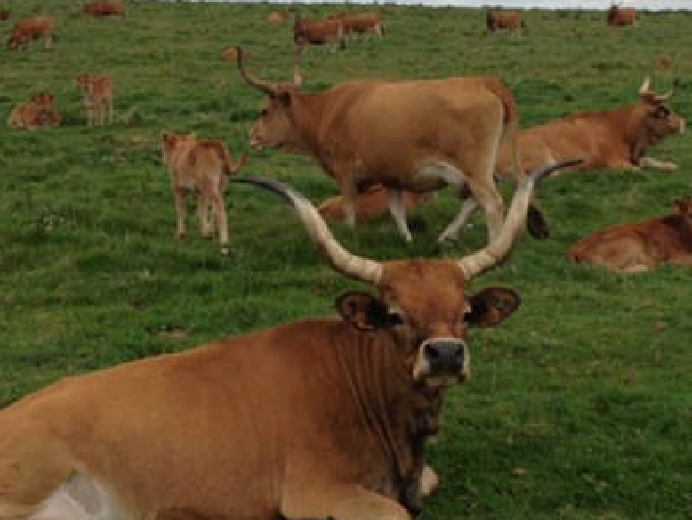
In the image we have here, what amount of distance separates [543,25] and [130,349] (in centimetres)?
3727

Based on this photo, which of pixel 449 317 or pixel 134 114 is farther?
pixel 134 114

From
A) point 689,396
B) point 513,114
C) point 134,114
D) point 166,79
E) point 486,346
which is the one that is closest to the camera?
point 689,396

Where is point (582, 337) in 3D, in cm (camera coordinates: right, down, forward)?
(186, 61, 841)

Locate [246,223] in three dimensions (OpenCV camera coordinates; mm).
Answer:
(-1165, -428, 12628)

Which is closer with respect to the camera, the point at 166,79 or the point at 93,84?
the point at 93,84

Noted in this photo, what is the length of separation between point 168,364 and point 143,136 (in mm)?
12707

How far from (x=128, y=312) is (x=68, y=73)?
62.7ft

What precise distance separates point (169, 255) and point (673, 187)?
6.96m

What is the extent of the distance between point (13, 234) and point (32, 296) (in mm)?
1905

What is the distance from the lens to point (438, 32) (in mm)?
38957

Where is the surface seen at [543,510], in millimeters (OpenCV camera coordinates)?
(1062, 1343, 5759)

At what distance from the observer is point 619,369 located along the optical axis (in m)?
7.72

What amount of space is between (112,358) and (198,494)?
3.15 meters

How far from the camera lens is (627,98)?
70.5ft

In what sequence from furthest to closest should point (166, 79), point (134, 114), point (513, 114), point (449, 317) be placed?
1. point (166, 79)
2. point (134, 114)
3. point (513, 114)
4. point (449, 317)

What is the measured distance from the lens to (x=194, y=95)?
22.6 m

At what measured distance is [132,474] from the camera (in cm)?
543

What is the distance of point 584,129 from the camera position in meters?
15.8

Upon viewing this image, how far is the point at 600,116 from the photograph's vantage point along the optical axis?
16.2 m

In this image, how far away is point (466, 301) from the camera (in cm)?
550

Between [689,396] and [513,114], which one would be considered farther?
[513,114]

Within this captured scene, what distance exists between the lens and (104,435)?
5.48m
